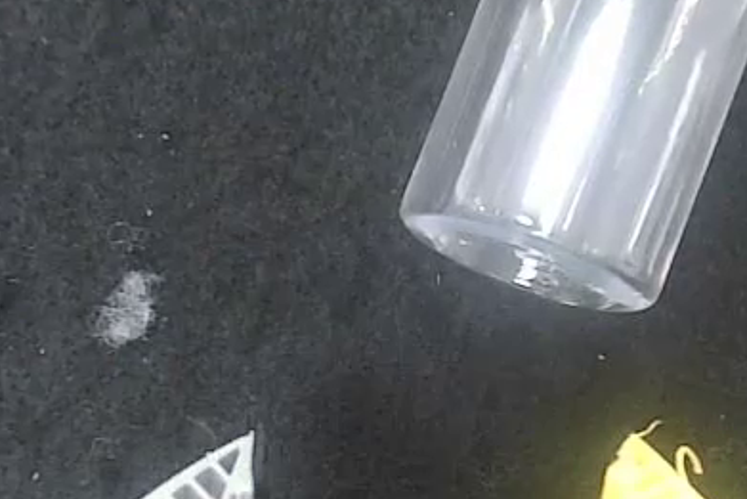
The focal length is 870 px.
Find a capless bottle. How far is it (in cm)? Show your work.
Pixel: (591, 108)
Edges: (472, 21), (726, 116)
Span in the image = √((726 - 472)² + (116 - 21)²) = 271 px
Actual span ≈ 4.2 cm
Depth = focal length × actual span / span in the image = 870 × 4.2 / 271 = 13.5 cm
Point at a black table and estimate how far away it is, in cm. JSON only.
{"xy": [2, 123], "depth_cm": 14.7}
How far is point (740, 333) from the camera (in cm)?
16.5
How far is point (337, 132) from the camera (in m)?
0.155
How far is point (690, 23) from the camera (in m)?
0.127
